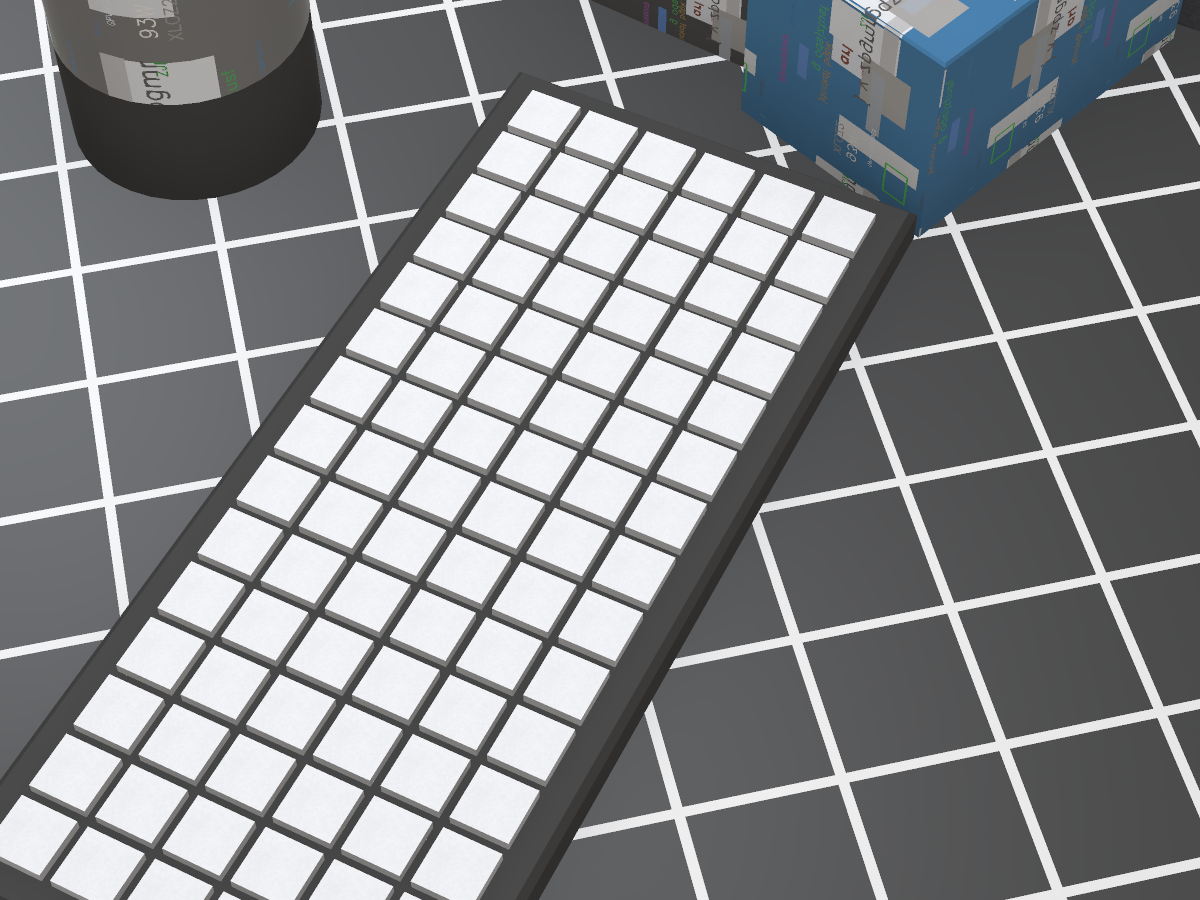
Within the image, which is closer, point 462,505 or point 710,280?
point 462,505

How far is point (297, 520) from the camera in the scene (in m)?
0.644

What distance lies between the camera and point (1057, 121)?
2.440ft

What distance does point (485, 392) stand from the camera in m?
0.666

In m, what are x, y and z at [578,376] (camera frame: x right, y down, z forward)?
(-0.006, -0.020, 0.669)

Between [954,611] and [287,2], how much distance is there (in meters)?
0.254

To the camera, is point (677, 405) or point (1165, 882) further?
point (677, 405)

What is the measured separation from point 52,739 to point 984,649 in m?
0.238

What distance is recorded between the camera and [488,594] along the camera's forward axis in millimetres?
628

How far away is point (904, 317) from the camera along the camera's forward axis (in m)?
0.704

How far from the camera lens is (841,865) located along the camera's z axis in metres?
0.600

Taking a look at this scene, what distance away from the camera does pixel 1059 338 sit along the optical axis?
0.699 meters

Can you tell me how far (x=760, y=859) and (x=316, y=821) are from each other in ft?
0.356

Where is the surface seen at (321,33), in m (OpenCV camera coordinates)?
(-0.088, -0.131, 0.773)

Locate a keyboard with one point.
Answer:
[461, 530]

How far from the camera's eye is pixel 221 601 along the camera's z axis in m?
0.626

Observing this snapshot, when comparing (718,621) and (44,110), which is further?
(44,110)

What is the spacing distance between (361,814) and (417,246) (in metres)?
0.182
